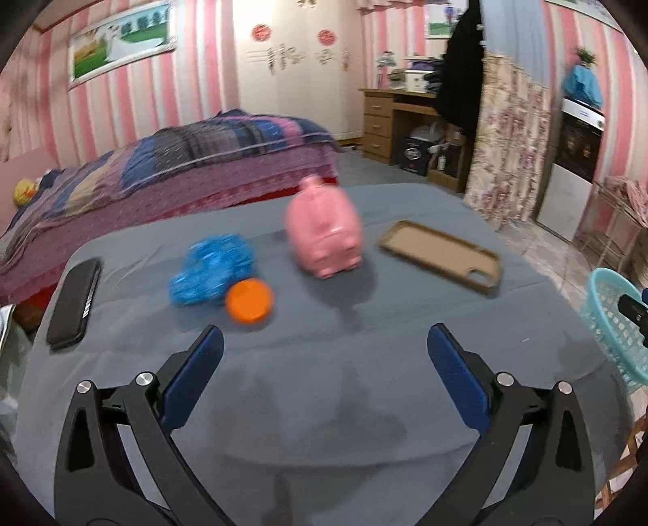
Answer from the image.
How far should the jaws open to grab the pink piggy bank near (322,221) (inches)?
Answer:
2.9 in.
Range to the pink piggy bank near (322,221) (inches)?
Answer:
8.6 in.
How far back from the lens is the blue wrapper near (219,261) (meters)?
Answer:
0.215 m.
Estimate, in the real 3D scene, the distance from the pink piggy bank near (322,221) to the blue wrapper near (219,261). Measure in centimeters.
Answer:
10.1 cm.
